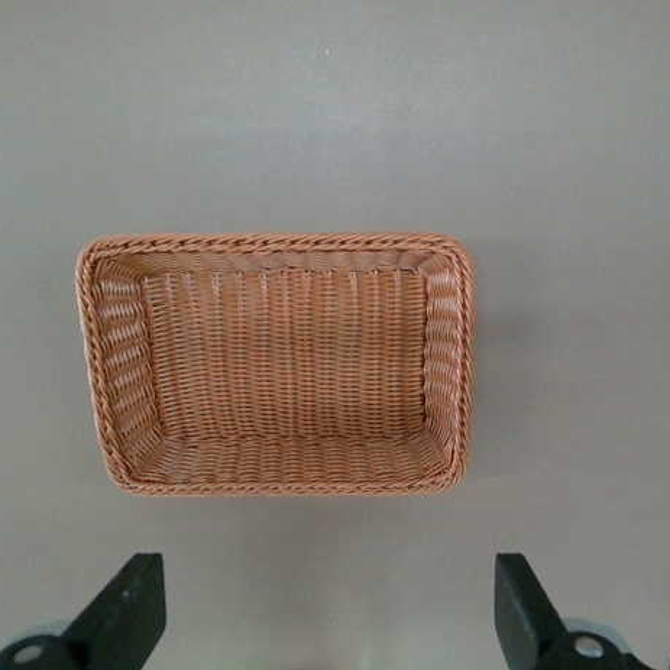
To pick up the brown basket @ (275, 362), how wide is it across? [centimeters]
23.9 cm
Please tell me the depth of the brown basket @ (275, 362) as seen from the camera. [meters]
0.561 m
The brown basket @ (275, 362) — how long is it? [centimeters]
34.3 cm
